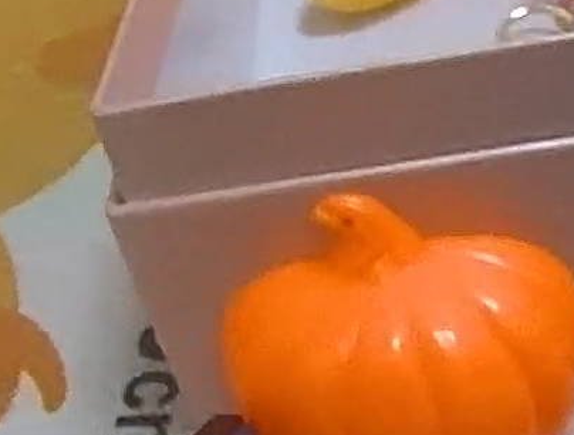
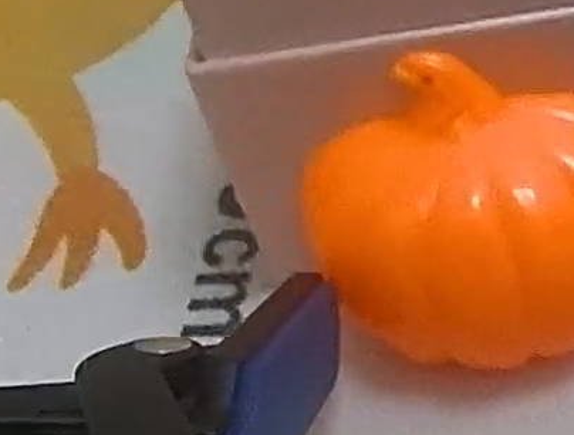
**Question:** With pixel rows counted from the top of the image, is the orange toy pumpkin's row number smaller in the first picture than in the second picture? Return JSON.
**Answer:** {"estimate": "no"}

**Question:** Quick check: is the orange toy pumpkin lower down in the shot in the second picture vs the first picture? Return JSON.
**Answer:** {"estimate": "no"}

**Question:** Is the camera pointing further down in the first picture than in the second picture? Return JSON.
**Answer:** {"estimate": "no"}

